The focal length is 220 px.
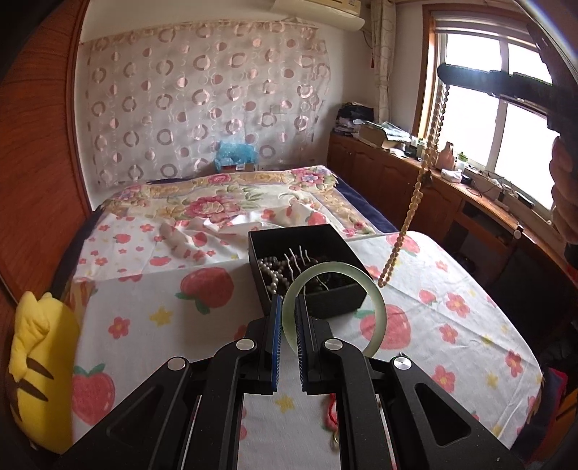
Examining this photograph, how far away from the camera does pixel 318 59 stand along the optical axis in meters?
1.532

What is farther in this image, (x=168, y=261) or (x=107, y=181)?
(x=107, y=181)

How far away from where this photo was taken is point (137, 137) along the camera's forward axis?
141.7 cm

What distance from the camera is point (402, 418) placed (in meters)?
0.045

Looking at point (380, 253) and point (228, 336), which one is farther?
point (380, 253)

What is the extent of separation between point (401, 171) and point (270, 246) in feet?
4.871

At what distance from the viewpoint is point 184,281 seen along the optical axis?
11.58 inches

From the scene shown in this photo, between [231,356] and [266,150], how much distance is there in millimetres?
2137

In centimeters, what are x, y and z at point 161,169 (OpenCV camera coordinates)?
(-115.2, -69.8, 169.1)

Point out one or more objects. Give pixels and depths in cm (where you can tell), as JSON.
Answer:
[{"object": "cluttered wooden counter", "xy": [470, 181], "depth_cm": 115.1}, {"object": "black jewelry box", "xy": [336, 307], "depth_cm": 25.8}, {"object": "strawberry-print sheet", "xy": [181, 307], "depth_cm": 25.7}, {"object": "necklace", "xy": [408, 217]}, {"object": "pale green jade bangle", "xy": [376, 297]}, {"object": "yellow plush toy", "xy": [40, 365]}]

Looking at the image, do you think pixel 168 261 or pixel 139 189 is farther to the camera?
pixel 139 189

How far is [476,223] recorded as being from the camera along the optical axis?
0.944 meters

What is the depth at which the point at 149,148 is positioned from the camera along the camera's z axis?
1529mm

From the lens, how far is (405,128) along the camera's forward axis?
1.650 m

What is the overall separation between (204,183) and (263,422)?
128.8 centimetres

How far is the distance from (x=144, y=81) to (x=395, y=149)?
214.4 centimetres

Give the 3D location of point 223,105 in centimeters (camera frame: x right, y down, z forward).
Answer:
(-56.9, -122.6, 159.3)

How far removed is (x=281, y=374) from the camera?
8.08 inches
